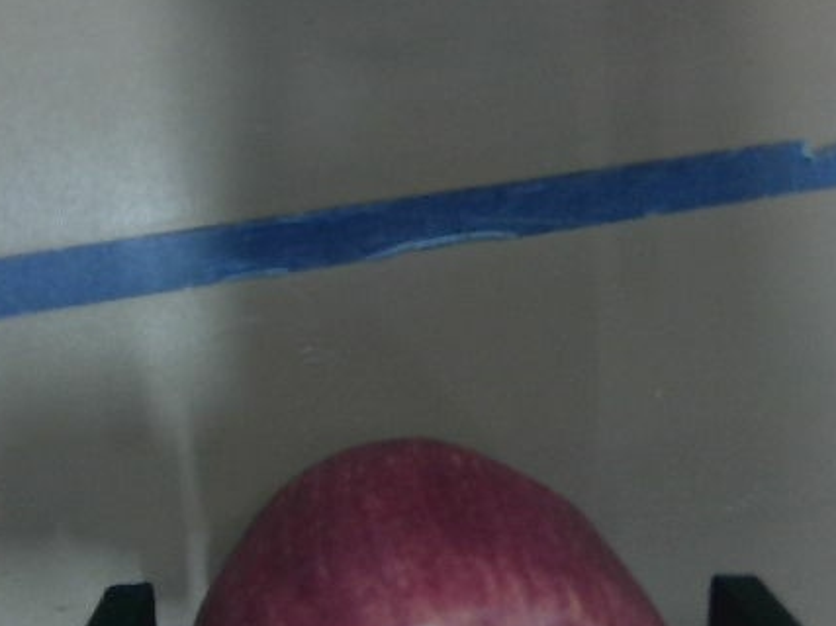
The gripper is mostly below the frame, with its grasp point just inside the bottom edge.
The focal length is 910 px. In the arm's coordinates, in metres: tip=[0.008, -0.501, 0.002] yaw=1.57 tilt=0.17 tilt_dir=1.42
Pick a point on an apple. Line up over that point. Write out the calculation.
Apple: at (441, 603)
Spot straight below the gripper: (426, 600)
Gap right in the image ≈ -0.005 m
Gap up in the image ≈ 0.017 m
Image right, in the arm's axes = (cos(yaw), sin(yaw)) = (cos(1.57), sin(1.57)) = (0.001, 1.000)
Image up, in the arm's axes = (-sin(yaw), cos(yaw)) = (-1.000, 0.001)
Move = gap right × image right + gap up × image up = -0.005 × (0.001, 1.000) + 0.017 × (-1.000, 0.001) = (-0.017, -0.005) m
Target = tip + move = (0.008, -0.501) + (-0.017, -0.005) = (-0.009, -0.506) m
Distance to move = √((-0.017)² + (-0.005)²) = 0.018 m
Lined up to begin with (within 0.02 m)? 0.018 < 0.02, so yes
